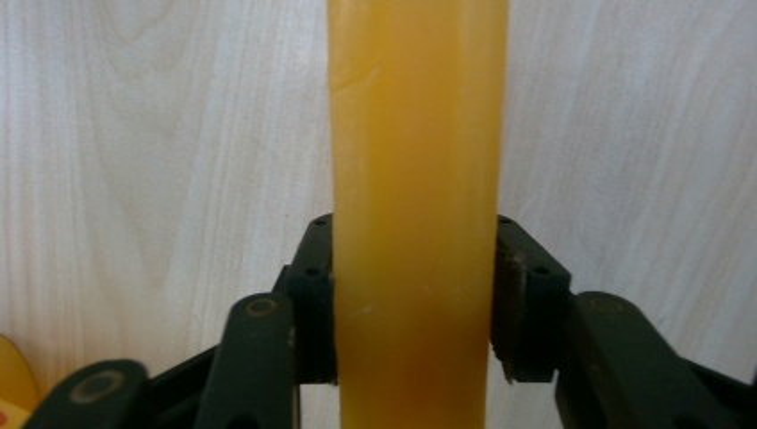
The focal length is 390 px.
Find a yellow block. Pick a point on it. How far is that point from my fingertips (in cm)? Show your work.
Where the fingertips would meet: pixel (411, 240), depth ≈ 11.4 cm
Yellow block: pixel (416, 49), depth ≈ 6.5 cm
Ahead = object depth − fingertip depth = 6.5 − 11.4 = -4.9 cm
Right of the fingertips ≈ -0.3 cm
Down from the fingertips ≈ -3.5 cm
Total distance = √(ahead² + right² + down²) = √((-4.9)² + (-0.3)² + (-3.5)²) = 6.0 cm
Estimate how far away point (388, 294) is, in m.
0.073
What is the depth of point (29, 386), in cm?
15.5
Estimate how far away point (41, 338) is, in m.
0.155
